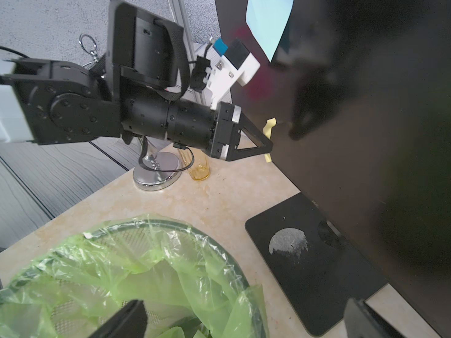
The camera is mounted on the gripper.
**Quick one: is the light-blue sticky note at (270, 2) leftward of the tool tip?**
no

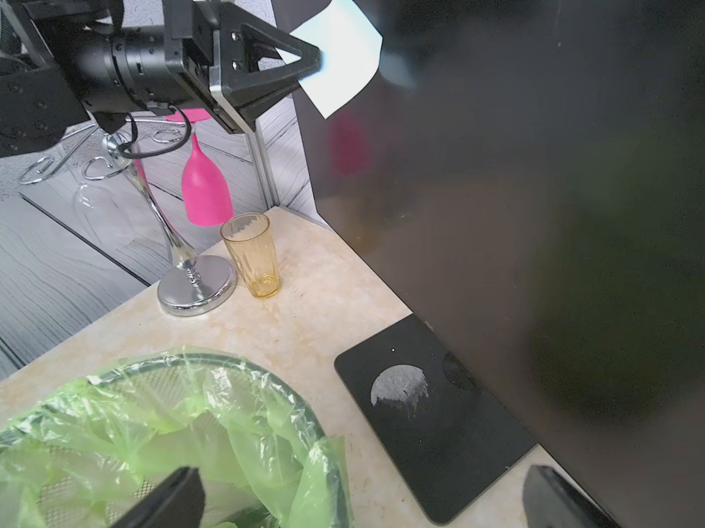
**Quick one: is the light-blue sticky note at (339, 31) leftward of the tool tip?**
yes

